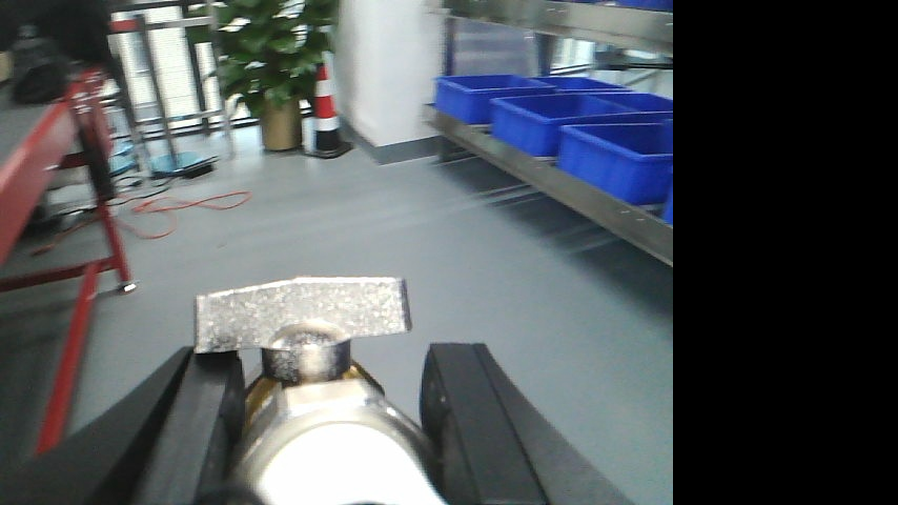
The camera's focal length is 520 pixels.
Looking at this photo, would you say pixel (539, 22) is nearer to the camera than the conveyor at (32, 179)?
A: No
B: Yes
A
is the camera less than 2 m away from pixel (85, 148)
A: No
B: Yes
B
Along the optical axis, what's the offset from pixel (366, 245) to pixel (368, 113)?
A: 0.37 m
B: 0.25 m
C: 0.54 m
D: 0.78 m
D
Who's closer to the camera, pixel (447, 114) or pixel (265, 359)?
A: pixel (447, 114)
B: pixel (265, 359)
B
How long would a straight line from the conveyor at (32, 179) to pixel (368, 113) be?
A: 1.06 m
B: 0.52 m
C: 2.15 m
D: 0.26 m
C
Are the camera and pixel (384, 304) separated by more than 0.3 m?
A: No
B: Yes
A
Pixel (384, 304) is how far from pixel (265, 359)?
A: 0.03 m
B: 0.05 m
A
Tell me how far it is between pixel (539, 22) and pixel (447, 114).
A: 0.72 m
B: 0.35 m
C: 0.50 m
A
